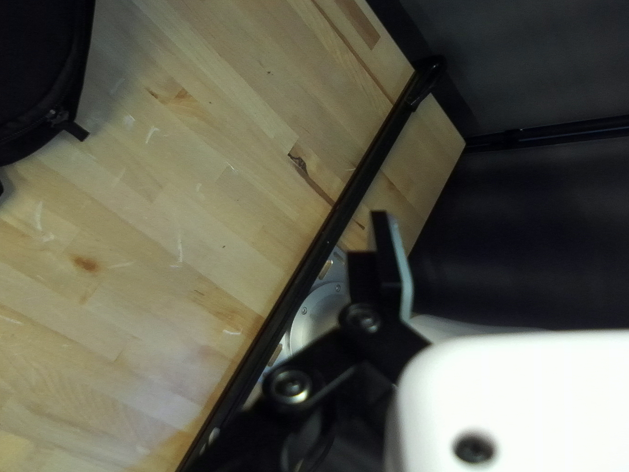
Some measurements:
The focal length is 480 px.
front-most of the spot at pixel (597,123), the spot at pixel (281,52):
the spot at pixel (281,52)
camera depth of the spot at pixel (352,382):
100 mm
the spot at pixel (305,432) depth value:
93 mm
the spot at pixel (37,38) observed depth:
352 mm
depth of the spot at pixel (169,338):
493 mm
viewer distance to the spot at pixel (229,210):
524 mm
